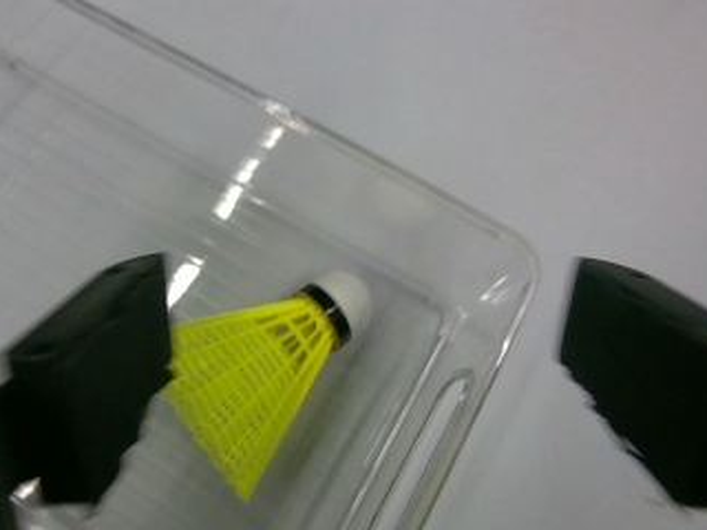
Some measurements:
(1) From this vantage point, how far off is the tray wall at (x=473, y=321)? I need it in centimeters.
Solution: Approx. 20.3 centimeters
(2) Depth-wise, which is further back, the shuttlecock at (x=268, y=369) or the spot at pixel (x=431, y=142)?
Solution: The spot at pixel (x=431, y=142)
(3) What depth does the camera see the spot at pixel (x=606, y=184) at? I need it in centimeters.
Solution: Approx. 22.4 centimeters
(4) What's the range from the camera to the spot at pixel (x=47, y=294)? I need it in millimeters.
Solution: Approx. 194 millimeters
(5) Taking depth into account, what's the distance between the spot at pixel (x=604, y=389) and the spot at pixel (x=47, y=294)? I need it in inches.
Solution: Approx. 8.0 inches
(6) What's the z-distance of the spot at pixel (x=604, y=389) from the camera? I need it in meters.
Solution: Approx. 0.086 meters
